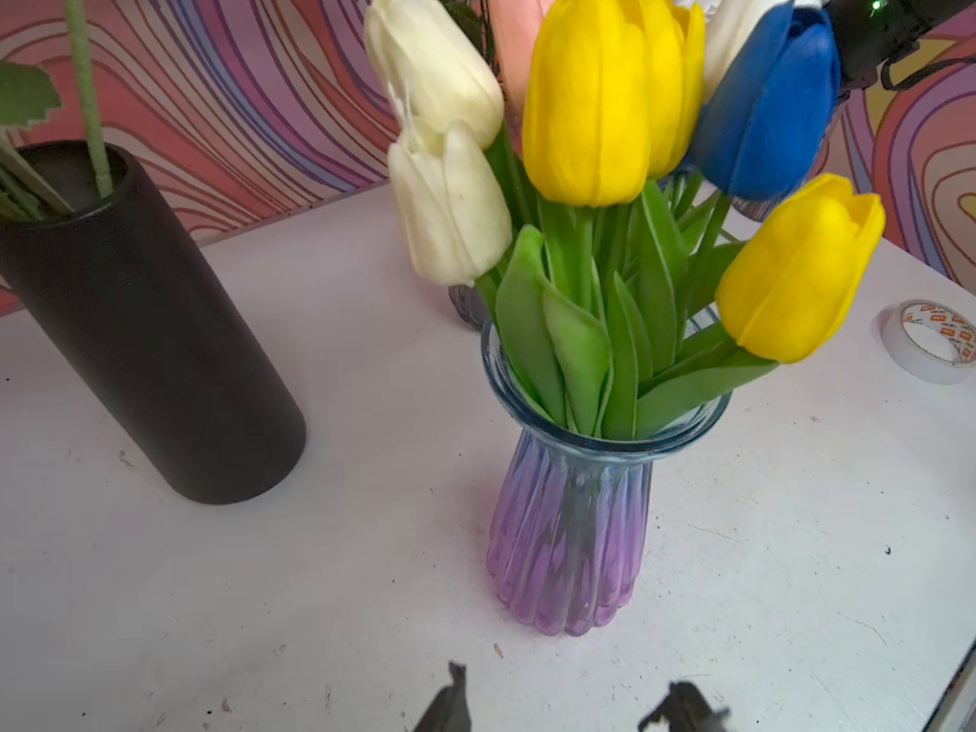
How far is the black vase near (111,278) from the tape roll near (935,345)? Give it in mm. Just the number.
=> 657
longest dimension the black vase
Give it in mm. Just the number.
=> 196
